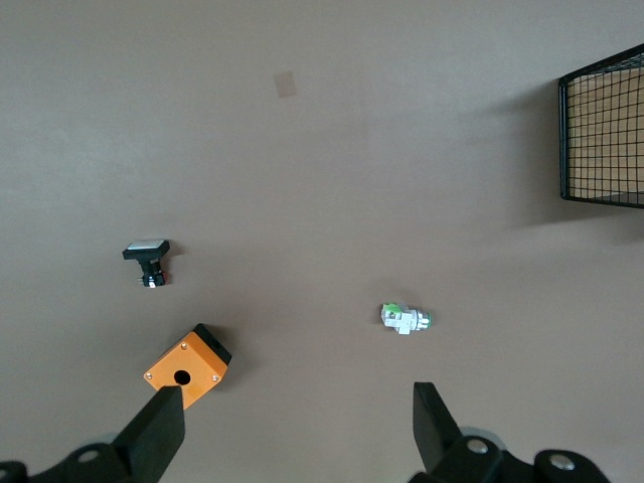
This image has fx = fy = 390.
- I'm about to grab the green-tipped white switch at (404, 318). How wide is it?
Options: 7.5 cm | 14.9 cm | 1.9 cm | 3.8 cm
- 3.8 cm
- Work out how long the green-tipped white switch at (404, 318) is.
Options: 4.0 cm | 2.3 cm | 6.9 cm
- 6.9 cm
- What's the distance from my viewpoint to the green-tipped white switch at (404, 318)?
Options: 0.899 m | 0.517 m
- 0.517 m
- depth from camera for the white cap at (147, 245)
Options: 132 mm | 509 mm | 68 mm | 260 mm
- 509 mm
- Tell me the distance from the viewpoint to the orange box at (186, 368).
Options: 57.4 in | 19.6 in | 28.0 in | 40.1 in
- 19.6 in
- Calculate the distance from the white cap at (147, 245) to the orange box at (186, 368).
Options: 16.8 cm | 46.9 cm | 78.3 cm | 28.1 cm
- 16.8 cm
